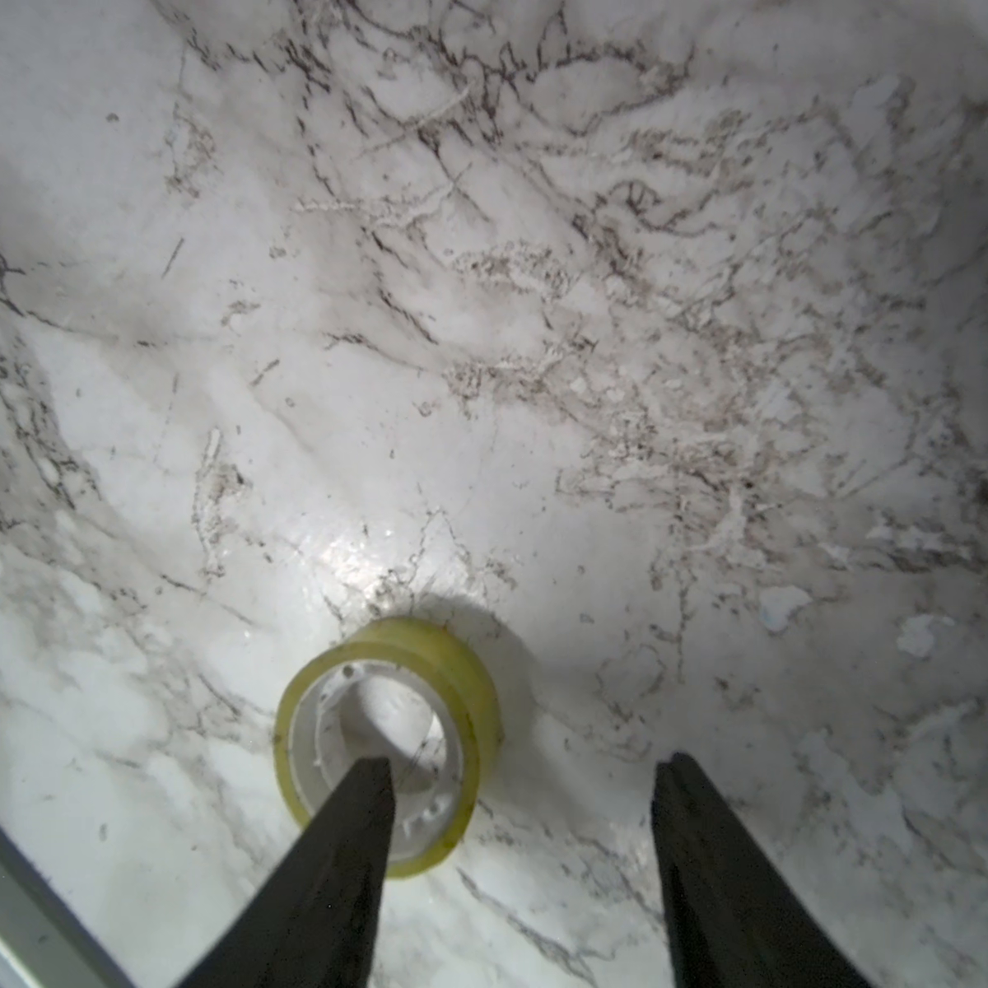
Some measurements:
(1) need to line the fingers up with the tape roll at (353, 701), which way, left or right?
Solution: Left
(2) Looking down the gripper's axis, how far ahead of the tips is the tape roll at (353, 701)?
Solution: 0.027 m
